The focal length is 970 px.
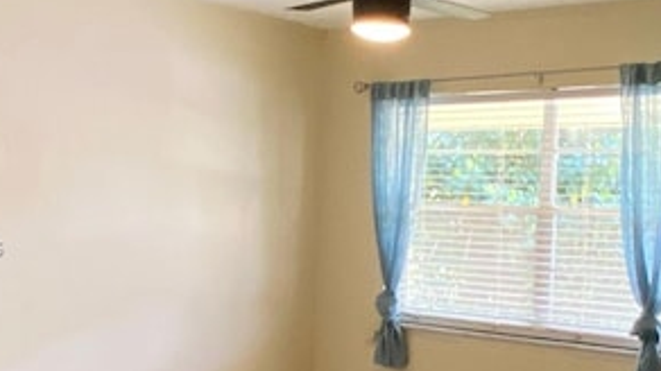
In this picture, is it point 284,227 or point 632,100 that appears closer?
point 632,100

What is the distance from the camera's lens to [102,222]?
4.80m

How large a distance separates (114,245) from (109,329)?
41cm

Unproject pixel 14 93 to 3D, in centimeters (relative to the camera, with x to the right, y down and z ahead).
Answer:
(-136, -39, 443)

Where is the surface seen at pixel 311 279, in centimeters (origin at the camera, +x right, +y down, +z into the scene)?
(-11, 56, 585)

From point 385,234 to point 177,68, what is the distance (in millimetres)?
1415

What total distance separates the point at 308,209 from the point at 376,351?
3.14 feet

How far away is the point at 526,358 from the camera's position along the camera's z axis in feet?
16.1

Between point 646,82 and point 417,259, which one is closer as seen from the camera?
point 646,82

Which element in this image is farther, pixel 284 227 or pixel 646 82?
pixel 284 227

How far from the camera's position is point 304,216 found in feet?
19.0

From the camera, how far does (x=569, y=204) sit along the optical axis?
4835 millimetres

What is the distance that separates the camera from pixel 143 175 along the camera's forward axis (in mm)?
4977

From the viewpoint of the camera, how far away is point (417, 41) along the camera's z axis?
17.7 ft

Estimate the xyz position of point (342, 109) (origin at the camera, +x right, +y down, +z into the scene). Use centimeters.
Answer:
(8, -44, 574)

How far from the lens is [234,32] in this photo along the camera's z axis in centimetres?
537

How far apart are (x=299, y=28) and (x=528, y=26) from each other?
1.42m

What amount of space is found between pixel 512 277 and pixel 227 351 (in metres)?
1.62

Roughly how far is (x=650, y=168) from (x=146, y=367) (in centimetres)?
268

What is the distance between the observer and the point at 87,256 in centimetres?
474

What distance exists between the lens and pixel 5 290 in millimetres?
4414
